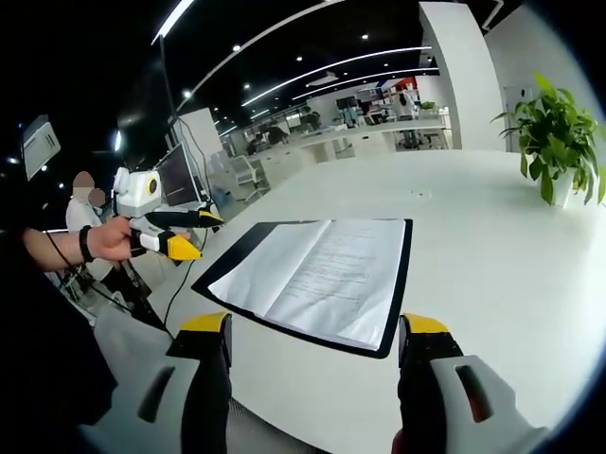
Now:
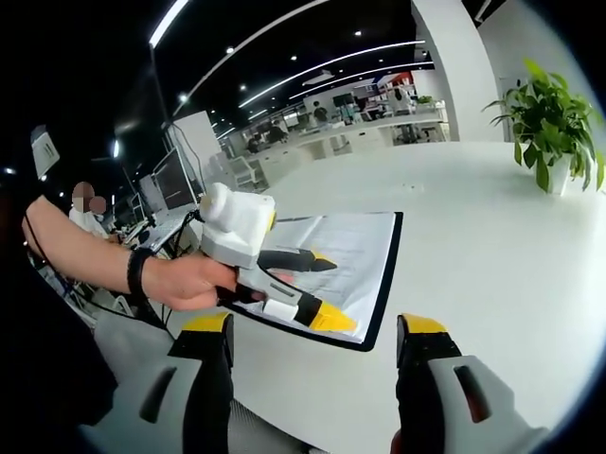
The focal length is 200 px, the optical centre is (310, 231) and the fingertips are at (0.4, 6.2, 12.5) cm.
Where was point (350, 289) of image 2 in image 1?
[364, 296]
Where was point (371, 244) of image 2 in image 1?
[383, 251]
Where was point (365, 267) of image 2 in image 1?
[379, 274]
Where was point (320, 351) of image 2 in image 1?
[325, 355]
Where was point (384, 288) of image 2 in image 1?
[398, 294]
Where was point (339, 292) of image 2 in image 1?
[353, 299]
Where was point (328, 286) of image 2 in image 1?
[341, 292]
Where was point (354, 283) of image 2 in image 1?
[368, 290]
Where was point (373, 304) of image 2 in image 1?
[387, 310]
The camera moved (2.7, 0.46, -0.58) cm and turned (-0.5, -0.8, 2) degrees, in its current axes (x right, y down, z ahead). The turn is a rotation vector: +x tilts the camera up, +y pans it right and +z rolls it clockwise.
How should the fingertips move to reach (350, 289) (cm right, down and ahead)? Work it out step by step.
Same point in image 1: (364, 296)
Lens distortion: too large to triangulate
Depth: about 27.8 cm
Right of the camera: about 5.8 cm
Down from the camera: about 8.5 cm
From the fingertips = (right, down, depth) - fingertips = (5.8, 8.5, 27.8) - (0.4, 6.2, 12.5) = (5.4, 2.3, 15.3) cm
Would the fingertips close on that exact spot? no
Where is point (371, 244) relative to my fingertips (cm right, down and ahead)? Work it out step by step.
Same point in image 1: (383, 251)
Lens distortion: too large to triangulate
Depth: about 35.4 cm
Right of the camera: about 11.2 cm
Down from the camera: about 2.4 cm
From the fingertips = (right, down, depth) - fingertips = (11.2, 2.4, 35.4) - (0.4, 6.2, 12.5) = (10.8, -3.8, 22.9) cm
Would the fingertips close on that exact spot? no
